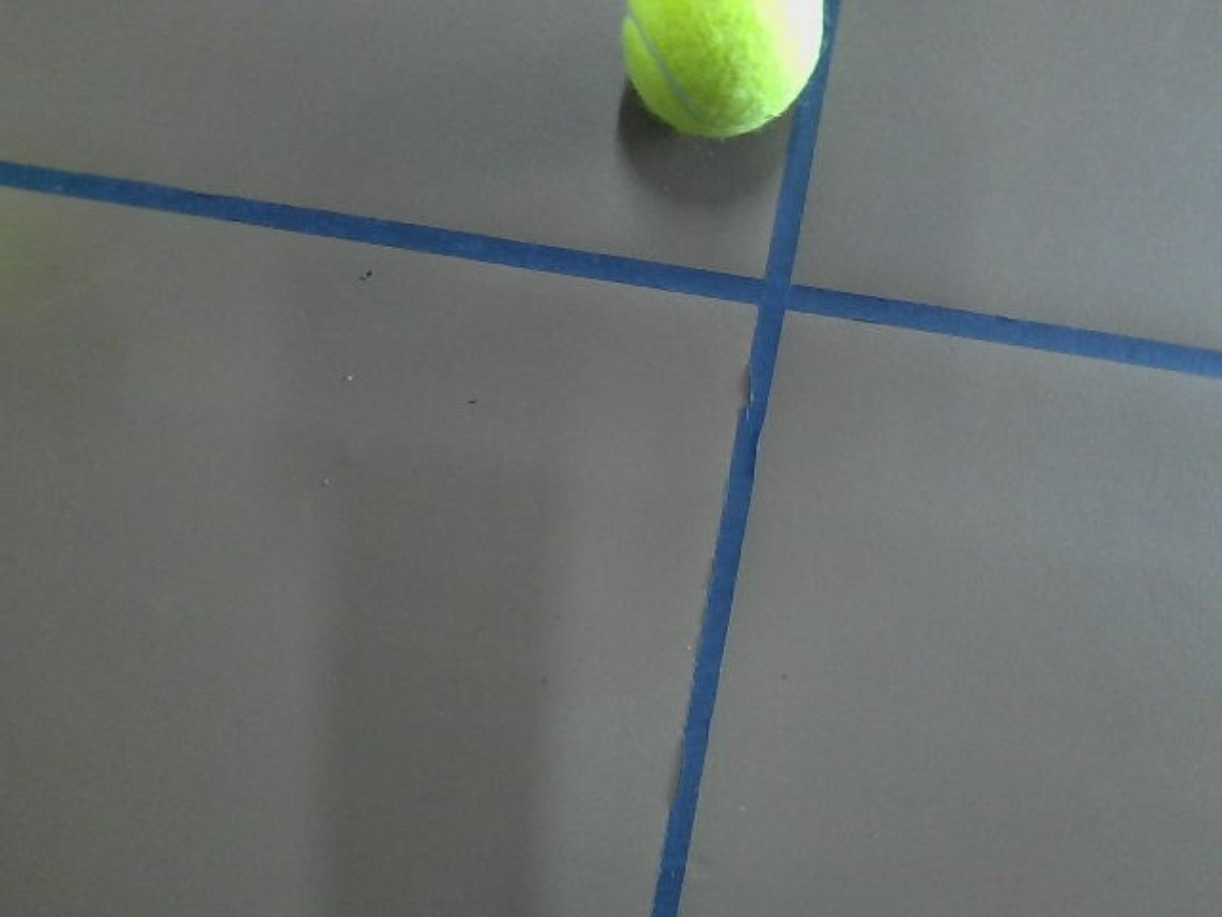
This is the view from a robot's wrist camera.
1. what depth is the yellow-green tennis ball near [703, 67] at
11.2 inches.
